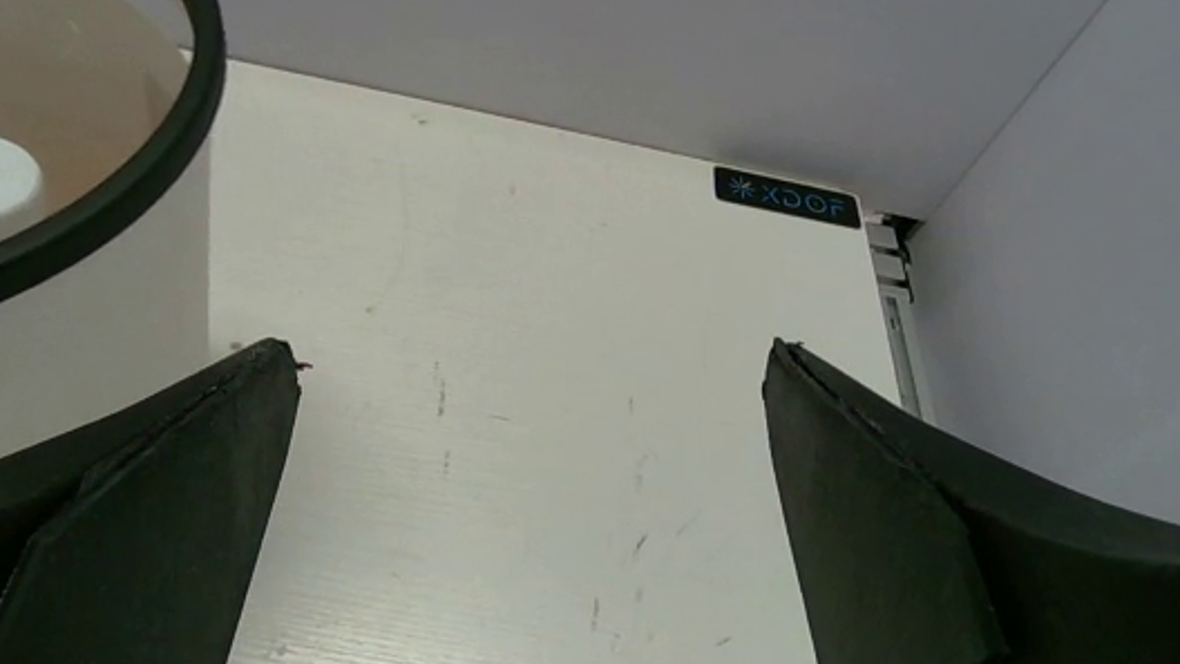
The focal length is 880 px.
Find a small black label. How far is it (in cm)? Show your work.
Position in the image: (736, 186)
Edge pixels: (715, 182), (859, 213)
Span in the image = sqrt((859 - 715)^2 + (213 - 182)^2) = 147 px
Physical span ≈ 11.1 cm
Depth = focal length * physical span / span in the image = 880 * 11.1 / 147 = 66.4 cm
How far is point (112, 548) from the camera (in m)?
0.089
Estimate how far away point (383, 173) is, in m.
0.556
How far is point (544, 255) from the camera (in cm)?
54.5
